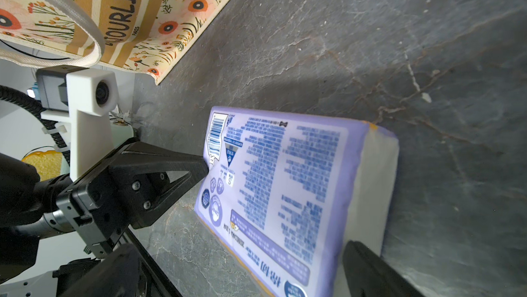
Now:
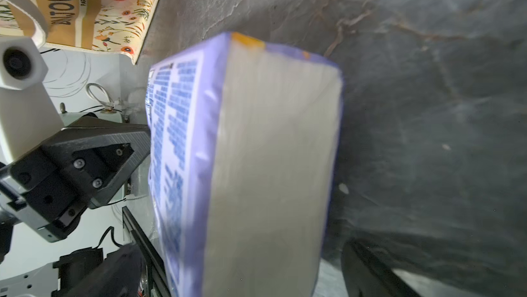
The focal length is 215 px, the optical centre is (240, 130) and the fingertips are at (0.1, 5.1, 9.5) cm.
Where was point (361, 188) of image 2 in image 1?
[393, 229]
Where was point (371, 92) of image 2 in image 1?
[403, 162]
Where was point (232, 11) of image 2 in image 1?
[281, 72]
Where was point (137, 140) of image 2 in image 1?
[194, 169]
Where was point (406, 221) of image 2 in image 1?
[427, 257]
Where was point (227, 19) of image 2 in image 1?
[276, 77]
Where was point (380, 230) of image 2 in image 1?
[406, 262]
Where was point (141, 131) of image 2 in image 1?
[197, 161]
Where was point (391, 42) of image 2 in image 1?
[419, 132]
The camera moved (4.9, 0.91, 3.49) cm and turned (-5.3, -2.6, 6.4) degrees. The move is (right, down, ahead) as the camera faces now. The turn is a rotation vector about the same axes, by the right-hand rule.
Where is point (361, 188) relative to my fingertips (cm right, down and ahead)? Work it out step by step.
Match in image 1: (393, 229)
Lens distortion: small
Corrected for the turn = (393, 229) rotated by (5.3, 2.6, -6.4) degrees = (412, 191)
Parallax in x = 412 - 361 = 51 px
Pixels from centre = 412 - 240 = 172 px
Depth = (focal length * move right - pixels from centre * move ahead) / parallax = (215 * 4.9 - 172 * 3.49) / 51 = (1053.5 - 600.28) / 51 = 453.22 / 51 = 8.9 cm
Right of the camera ≈ 5.0 cm
Down from the camera ≈ 2.2 cm
From the fingertips = (right, down, depth) - fingertips = (5.0, 2.2, 8.9) - (0.1, 5.1, 9.5) = (4.9, -2.9, -0.6) cm
Is that point where the fingertips would close? no
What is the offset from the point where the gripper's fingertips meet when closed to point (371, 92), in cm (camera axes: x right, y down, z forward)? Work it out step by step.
Match in image 1: (403, 162)
Lens distortion: small
Corrected for the turn = (403, 162) rotated by (5.3, 2.6, -6.4) degrees = (419, 123)
Parallax in x = 419 - 371 = 48 px
Pixels from centre = 419 - 240 = 179 px
Depth = (focal length * move right - pixels from centre * move ahead) / parallax = (215 * 4.9 - 179 * 3.49) / 48 = (1053.5 - 624.71) / 48 = 428.79 / 48 = 8.9 cm
Right of the camera = (x - centre x) * depth / focal length = (371 - 240) * 8.9 / 215 = 5.4 cm
Down from the camera = (y - centre y) * depth / focal length = (92 - 130) * 8.9 / 215 = -1.6 cm
From the fingertips = (right, down, depth) - fingertips = (5.4, -1.6, 8.9) - (0.1, 5.1, 9.5) = (5.3, -6.7, -0.6) cm
Is that point where the fingertips would close? no
